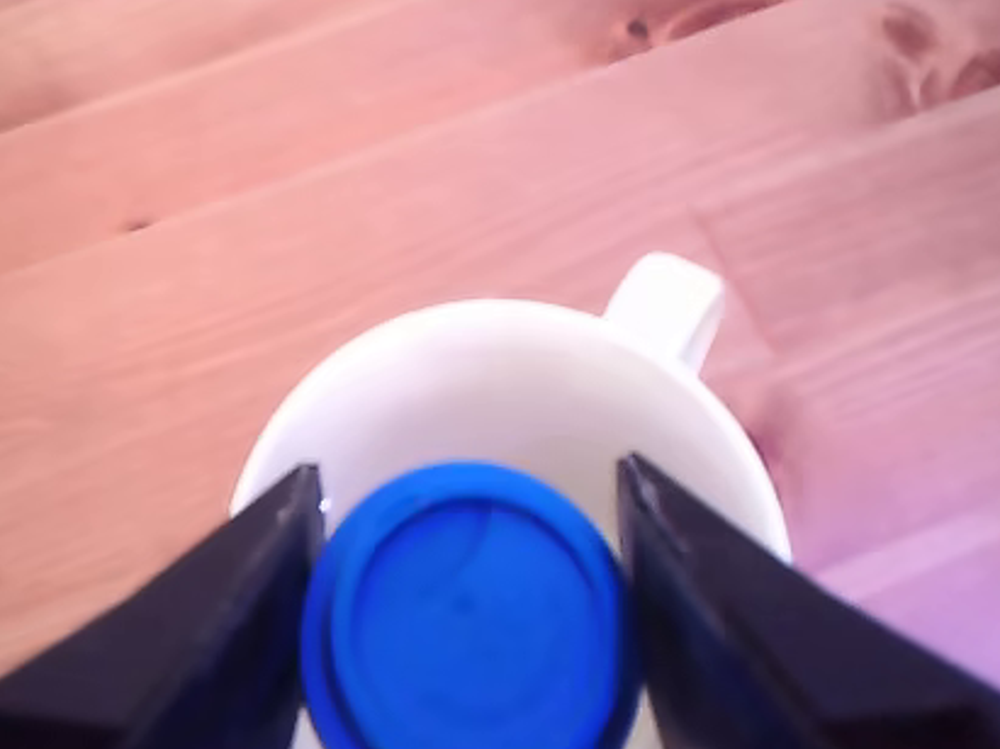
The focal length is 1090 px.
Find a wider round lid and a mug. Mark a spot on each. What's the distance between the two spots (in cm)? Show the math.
Wider round lid: at (470, 677), depth ≈ 10.8 cm
Mug: at (536, 387), depth ≈ 18.4 cm
Difference across the image ≈ 2.4 cm
Depth difference = 18.4 - 10.8 = 7.6 cm
Distance = √(difference across the image² + depth difference²) = √(2.4² + 7.6²) = 8.0 cm
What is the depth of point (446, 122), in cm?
29.6
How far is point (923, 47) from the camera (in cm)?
28.8
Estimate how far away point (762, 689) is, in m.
0.08
